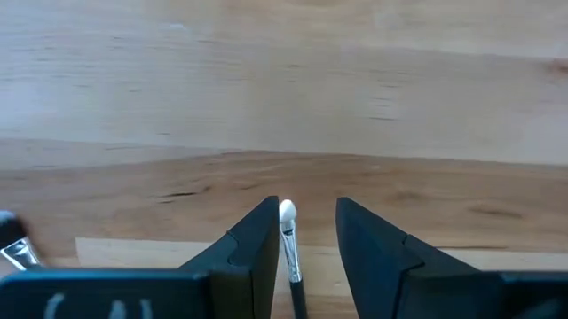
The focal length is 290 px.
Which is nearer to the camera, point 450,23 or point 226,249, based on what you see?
point 226,249

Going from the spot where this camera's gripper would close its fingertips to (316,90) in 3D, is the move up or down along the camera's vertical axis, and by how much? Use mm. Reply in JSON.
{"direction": "up", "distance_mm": 48}

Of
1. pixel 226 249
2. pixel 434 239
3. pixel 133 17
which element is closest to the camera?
pixel 226 249

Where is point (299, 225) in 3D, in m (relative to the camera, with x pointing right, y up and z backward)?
(0.006, -0.029, -0.132)

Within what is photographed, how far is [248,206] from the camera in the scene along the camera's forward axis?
5.09 inches

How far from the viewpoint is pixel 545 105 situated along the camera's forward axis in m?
0.119

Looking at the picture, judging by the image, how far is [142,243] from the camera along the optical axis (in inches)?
5.25

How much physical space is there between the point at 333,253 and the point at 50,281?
118 millimetres

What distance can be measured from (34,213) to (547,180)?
0.231 metres

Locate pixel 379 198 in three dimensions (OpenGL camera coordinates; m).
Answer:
(0.042, -0.016, -0.129)

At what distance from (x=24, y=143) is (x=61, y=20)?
0.054 meters

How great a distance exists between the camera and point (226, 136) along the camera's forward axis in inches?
4.76

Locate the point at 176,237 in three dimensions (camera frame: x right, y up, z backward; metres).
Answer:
(-0.051, -0.035, -0.133)

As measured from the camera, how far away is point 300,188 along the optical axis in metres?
0.127

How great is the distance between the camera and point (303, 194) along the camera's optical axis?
0.128m

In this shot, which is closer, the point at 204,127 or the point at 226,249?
the point at 226,249

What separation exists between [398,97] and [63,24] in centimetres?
13.4

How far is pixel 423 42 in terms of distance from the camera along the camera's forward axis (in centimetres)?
11.2

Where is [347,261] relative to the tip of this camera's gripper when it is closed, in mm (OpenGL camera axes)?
(10, -13, 18)

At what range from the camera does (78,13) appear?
0.108m

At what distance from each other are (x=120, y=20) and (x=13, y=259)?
0.119 meters

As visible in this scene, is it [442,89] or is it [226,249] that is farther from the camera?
[442,89]

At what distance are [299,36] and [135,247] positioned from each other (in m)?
0.119

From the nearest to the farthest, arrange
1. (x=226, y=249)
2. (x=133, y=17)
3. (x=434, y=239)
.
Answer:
(x=226, y=249), (x=133, y=17), (x=434, y=239)

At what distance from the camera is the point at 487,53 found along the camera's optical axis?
0.371 feet

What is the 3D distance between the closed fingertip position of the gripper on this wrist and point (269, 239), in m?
0.037

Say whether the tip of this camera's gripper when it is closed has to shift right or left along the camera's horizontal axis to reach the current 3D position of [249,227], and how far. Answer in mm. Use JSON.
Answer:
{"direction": "left", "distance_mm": 20}
